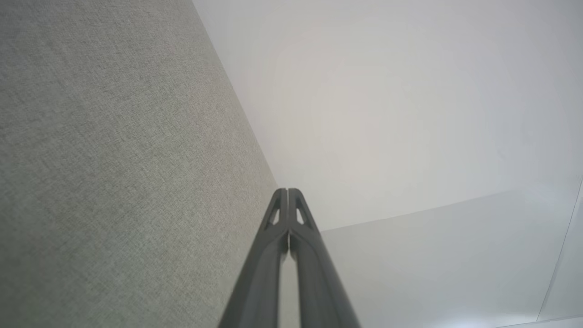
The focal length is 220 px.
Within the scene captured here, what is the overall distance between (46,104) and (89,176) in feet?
0.168

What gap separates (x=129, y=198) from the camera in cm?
16.8

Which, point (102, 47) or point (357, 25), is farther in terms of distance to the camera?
point (357, 25)

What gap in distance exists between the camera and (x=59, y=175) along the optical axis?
0.431ft

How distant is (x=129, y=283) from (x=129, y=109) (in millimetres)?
137

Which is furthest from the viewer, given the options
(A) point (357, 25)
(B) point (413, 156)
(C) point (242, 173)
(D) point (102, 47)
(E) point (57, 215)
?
(B) point (413, 156)

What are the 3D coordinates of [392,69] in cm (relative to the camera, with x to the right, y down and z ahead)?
(24.1, -20.6, 52.5)

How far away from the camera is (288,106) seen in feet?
2.093

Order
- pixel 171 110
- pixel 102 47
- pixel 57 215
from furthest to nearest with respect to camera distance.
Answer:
pixel 171 110 > pixel 102 47 > pixel 57 215

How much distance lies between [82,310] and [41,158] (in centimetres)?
9.4

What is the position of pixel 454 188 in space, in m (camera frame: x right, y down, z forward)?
(0.501, 0.098, 0.670)

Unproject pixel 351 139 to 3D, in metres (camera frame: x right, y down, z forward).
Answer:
(0.178, -0.049, 0.652)

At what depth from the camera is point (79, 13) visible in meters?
0.168

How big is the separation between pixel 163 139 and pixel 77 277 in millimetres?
125

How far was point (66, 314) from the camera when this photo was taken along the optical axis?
0.119 meters

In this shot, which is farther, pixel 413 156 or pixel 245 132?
pixel 413 156

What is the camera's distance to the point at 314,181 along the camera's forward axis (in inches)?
29.68

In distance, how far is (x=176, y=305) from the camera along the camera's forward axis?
7.09 inches

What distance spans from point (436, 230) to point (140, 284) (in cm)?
88.0

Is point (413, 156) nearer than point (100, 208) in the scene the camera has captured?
No

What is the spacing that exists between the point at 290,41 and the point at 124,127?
0.472 metres

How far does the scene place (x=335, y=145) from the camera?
0.673 meters

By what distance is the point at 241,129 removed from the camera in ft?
1.309
